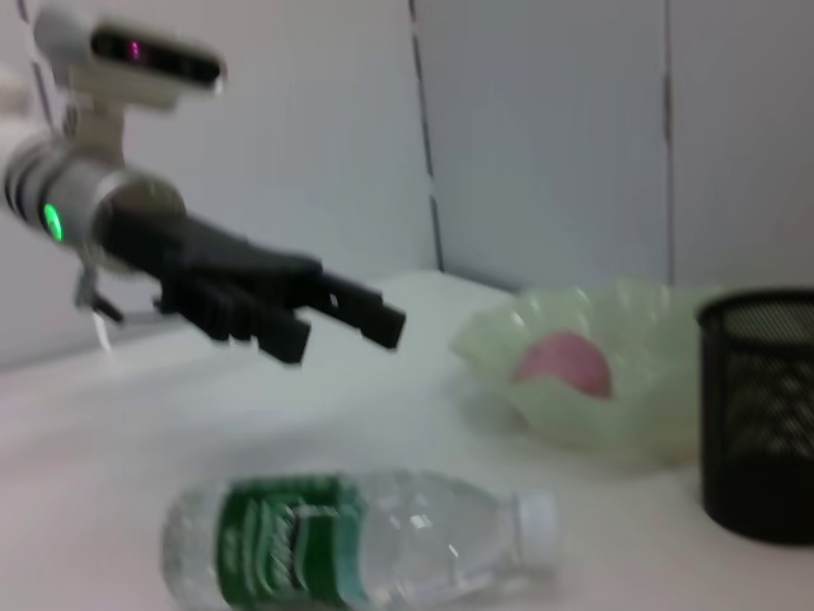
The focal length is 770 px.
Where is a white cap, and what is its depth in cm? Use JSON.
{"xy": [538, 525], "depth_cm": 34.1}
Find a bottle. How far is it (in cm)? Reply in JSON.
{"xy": [388, 540], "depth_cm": 33.6}
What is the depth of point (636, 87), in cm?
59.1
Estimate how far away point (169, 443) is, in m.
0.56
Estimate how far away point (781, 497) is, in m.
0.35
